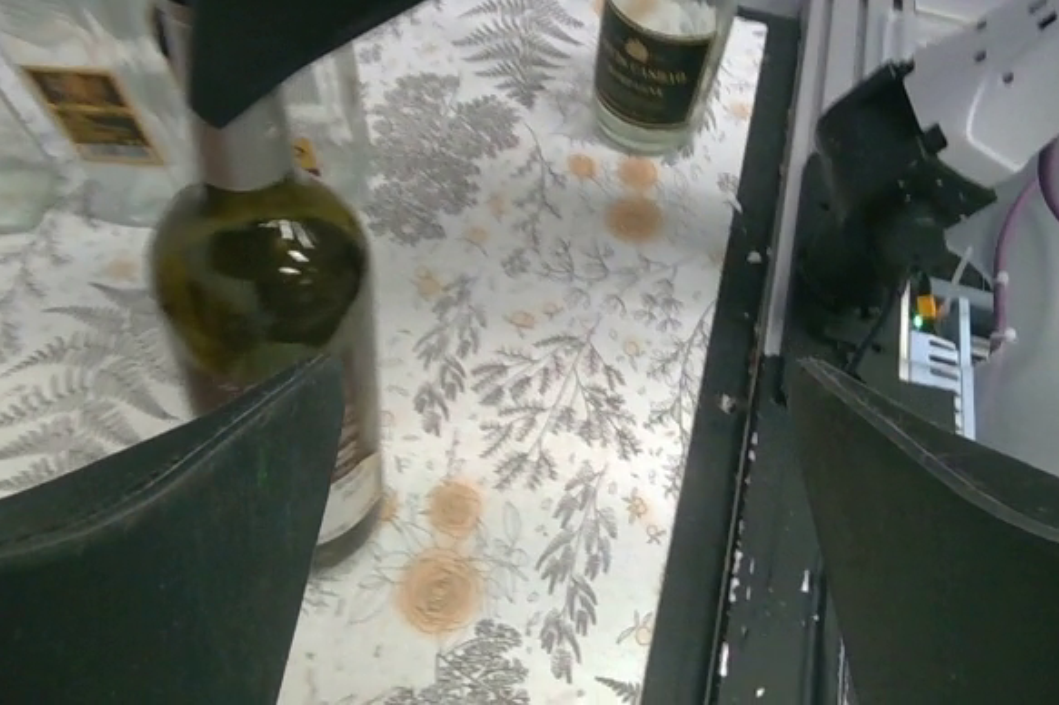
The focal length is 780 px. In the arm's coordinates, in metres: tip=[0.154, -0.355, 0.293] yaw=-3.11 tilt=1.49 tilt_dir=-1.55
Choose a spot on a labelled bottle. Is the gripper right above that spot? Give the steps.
Labelled bottle: at (258, 242)
Going straight down, the gripper lands at: (526, 651)
Error right in the picture ≈ -0.091 m
Error up in the picture ≈ 0.075 m
Picture right, in the arm's axes = (cos(yaw), sin(yaw)) = (cos(-3.11), sin(-3.11)) = (-1.000, -0.032)
Picture up, in the arm's axes = (-sin(yaw), cos(yaw)) = (0.032, -1.000)
Move = error right × picture right + error up × picture up = -0.091 × (-1.000, -0.032) + 0.075 × (0.032, -1.000) = (0.093, -0.072) m
New position = tip + move = (0.154, -0.355) + (0.093, -0.072) = (0.247, -0.427) m
Length of the move = √(0.093² + (-0.072)²) = 0.118 m
Lined up (within 0.02 m)? 0.118 ≥ 0.02, so no
